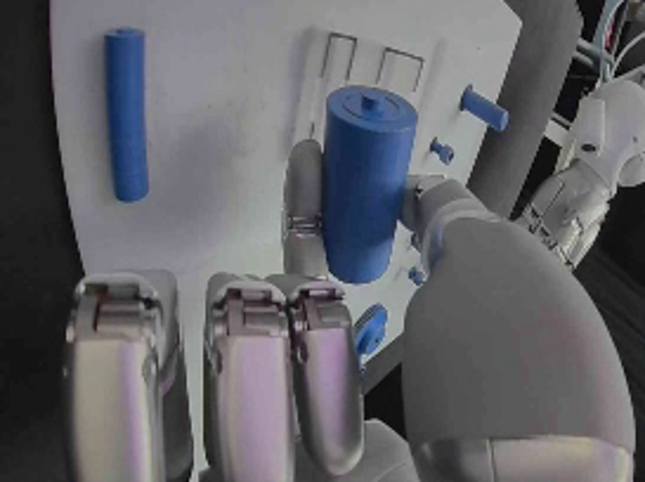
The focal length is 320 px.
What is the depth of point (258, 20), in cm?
12.1
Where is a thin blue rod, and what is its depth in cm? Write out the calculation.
Position in the image: (126, 114)
Opposite edges: (124, 29), (127, 201)
Size in pixels = √((127 − 124)² + (201 − 29)²) = 172 px
True size ≈ 5.0 cm
Distance from the camera = focal length × true size / size in pixels = 320 × 5.0 / 172 = 9.3 cm
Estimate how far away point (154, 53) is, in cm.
9.6
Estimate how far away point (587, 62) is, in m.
1.145
